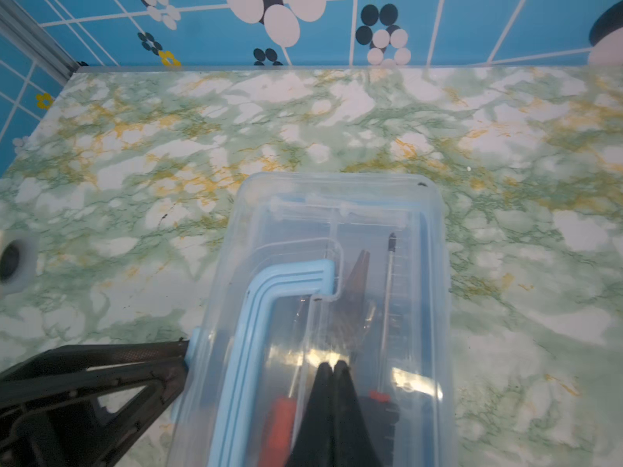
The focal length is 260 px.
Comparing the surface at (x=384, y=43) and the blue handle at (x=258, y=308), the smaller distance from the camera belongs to the blue handle at (x=258, y=308).
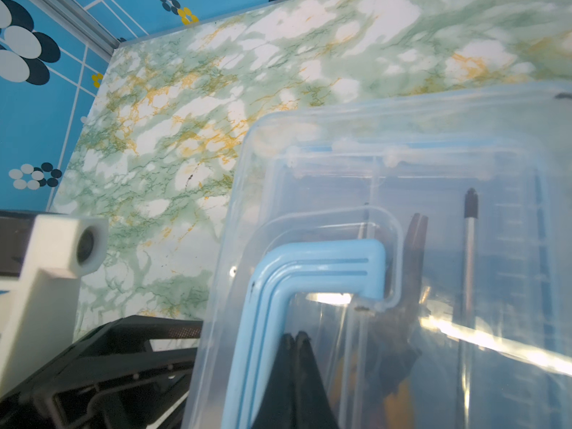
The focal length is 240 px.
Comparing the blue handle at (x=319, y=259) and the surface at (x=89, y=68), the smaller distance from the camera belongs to the blue handle at (x=319, y=259).
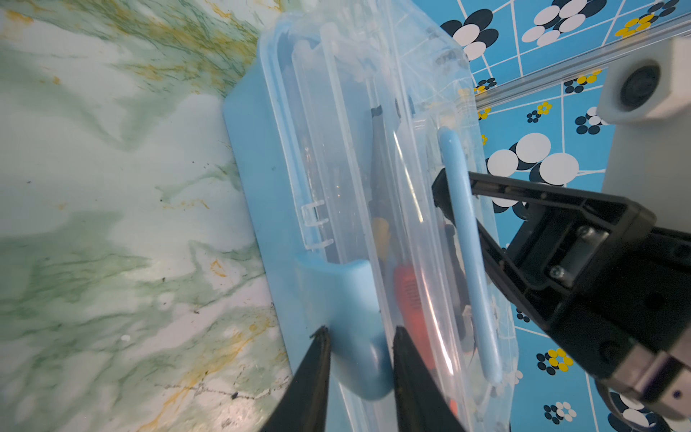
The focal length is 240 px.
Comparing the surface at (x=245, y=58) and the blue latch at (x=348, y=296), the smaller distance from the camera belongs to the blue latch at (x=348, y=296).
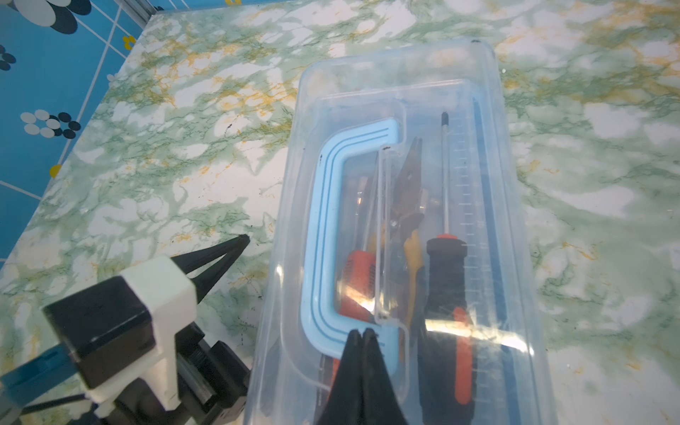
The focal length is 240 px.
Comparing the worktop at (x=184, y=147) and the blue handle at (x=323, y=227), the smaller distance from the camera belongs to the blue handle.
